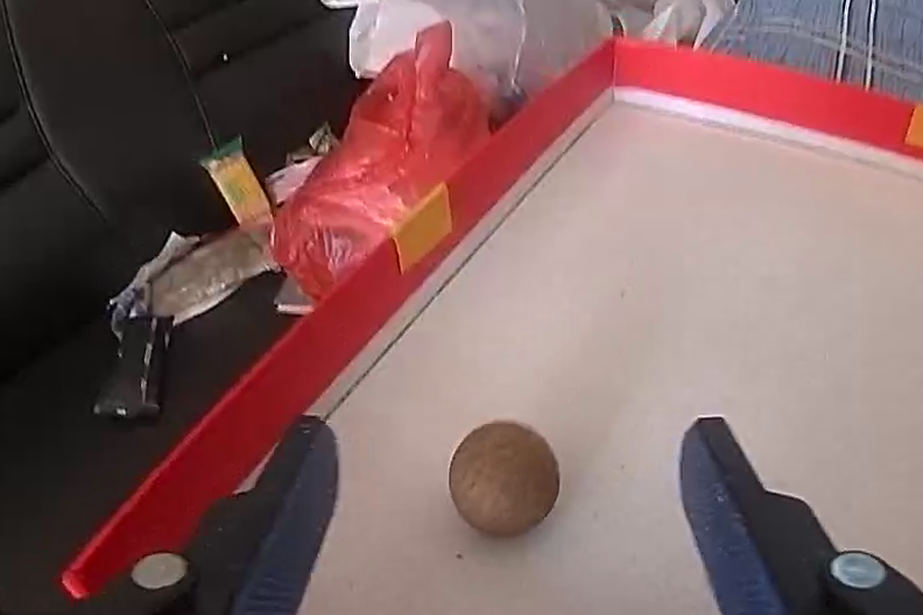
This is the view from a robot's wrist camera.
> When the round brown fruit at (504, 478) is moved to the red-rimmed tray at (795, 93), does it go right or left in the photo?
right
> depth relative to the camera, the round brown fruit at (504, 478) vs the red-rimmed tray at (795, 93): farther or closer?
closer
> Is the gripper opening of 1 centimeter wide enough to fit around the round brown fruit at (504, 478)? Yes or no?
no
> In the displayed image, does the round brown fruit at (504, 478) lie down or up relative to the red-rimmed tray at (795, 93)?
down
